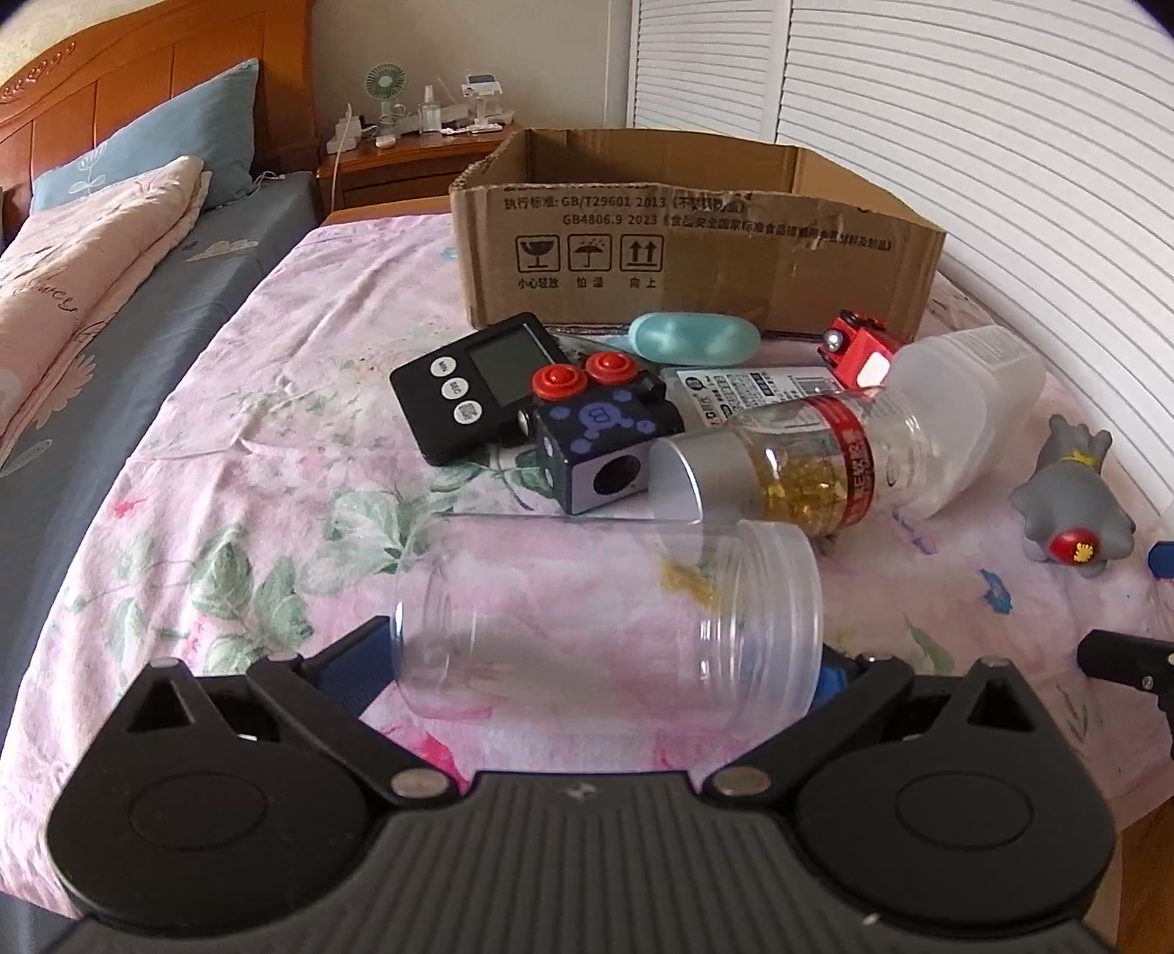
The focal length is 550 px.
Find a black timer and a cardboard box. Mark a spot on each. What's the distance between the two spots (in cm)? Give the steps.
Black timer: at (462, 395), depth ≈ 20.9 cm
Cardboard box: at (577, 227), depth ≈ 22.9 cm
Offset in the image plane ≈ 9.4 cm
Depth offset = 22.9 - 20.9 = 2.0 cm
Straight-line distance = √(offset in the image plane² + depth offset²) = √(9.4² + 2.0²) = 9.6 cm
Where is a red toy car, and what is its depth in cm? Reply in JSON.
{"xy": [858, 349], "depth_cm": 21.9}
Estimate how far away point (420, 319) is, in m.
0.285
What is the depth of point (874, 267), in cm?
23.3
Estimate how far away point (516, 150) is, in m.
0.355
